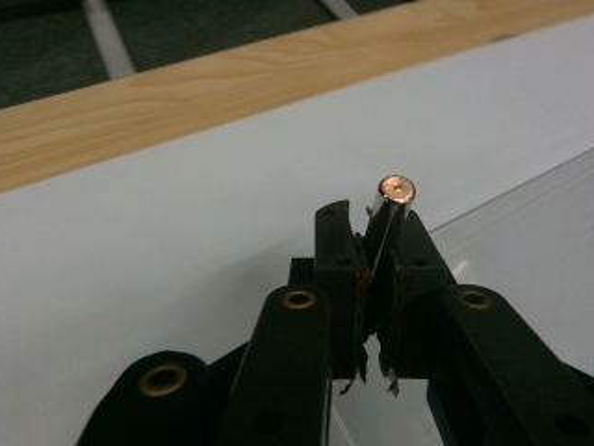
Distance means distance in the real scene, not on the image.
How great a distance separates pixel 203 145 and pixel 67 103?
0.095m

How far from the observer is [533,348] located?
0.191 feet

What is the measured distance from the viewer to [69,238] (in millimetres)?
151

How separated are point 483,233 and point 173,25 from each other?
1485 millimetres

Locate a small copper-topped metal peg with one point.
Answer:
(392, 190)

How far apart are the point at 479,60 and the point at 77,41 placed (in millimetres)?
1428

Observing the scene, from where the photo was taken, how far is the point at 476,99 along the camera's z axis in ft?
0.655

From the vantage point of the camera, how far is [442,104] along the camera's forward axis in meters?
0.196

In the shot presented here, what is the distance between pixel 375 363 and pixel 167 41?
1439mm

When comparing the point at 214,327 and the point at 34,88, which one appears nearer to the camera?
the point at 214,327

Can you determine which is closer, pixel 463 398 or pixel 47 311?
pixel 463 398

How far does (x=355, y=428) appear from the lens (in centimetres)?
11.5

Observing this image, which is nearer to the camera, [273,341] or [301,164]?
[273,341]

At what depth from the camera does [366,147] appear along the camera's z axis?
0.586 feet

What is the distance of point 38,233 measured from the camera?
0.152m

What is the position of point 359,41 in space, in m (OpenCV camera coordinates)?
(0.041, -0.117, 0.258)

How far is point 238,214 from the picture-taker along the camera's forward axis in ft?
0.517

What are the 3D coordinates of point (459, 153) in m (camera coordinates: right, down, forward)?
(0.074, -0.032, 0.177)
